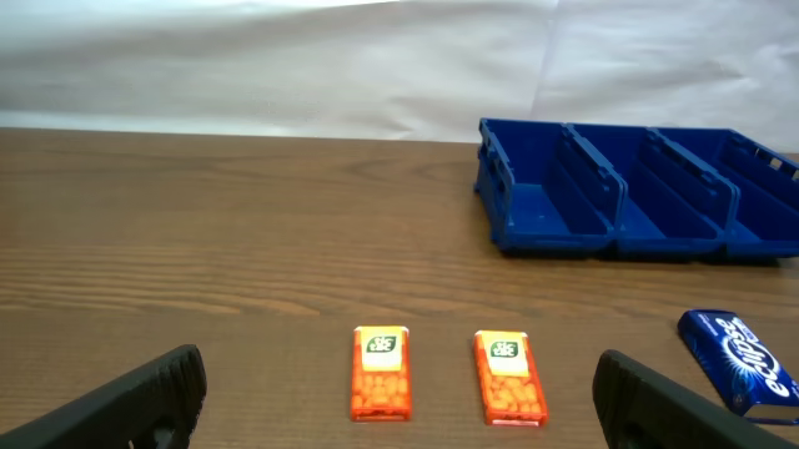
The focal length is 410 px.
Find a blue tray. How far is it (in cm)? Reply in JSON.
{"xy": [637, 191], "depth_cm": 46.9}
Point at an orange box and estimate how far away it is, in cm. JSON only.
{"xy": [381, 361], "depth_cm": 26.9}
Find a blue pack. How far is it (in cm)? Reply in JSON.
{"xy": [755, 386], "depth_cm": 25.1}
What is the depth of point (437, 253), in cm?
38.5
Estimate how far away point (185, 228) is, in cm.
40.2
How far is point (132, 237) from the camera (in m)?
0.387
